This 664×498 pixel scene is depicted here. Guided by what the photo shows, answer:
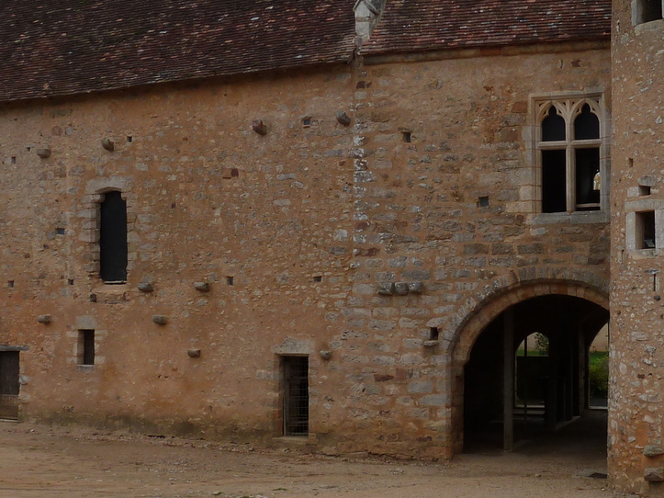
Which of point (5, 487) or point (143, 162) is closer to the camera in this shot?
point (5, 487)

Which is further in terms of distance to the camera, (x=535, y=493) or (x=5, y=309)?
(x=5, y=309)

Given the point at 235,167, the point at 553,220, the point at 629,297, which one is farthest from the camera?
the point at 235,167

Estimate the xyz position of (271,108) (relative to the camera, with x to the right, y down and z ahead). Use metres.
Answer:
(-0.85, -2.01, 15.25)

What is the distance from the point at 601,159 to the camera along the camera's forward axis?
12914mm

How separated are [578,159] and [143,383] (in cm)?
732

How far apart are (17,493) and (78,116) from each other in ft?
22.9

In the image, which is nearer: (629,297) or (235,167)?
(629,297)

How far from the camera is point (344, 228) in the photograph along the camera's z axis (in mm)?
14473

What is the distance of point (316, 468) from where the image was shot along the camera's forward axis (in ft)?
44.7

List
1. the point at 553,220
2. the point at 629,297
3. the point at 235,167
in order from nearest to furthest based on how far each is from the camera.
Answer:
the point at 629,297 < the point at 553,220 < the point at 235,167

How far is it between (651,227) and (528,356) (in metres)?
10.9

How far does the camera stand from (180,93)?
52.8ft

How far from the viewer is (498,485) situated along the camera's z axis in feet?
39.6

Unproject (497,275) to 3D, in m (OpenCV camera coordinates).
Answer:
(2.12, 0.34, 13.35)

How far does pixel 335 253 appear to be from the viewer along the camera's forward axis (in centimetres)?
1453

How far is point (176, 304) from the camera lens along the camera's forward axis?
16.0m

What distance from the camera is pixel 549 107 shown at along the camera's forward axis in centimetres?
1334

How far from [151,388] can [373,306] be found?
3.98 meters

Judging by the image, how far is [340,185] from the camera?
47.7ft

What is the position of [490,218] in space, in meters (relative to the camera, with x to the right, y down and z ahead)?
(2.05, -0.40, 13.44)

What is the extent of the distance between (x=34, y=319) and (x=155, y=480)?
5.44 metres

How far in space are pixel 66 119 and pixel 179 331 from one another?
4033 mm
